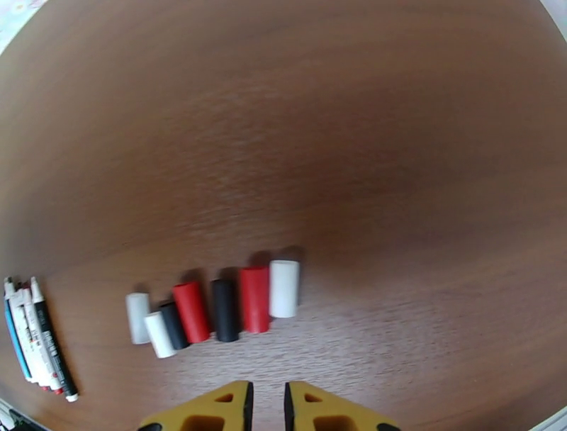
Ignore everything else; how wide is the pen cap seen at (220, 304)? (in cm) 1.6cm
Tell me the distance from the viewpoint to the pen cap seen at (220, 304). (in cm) 17.7cm
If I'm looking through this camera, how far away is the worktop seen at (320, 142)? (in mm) 170mm
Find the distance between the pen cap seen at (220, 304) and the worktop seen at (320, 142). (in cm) 11.4cm
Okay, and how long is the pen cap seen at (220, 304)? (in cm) 4.1cm
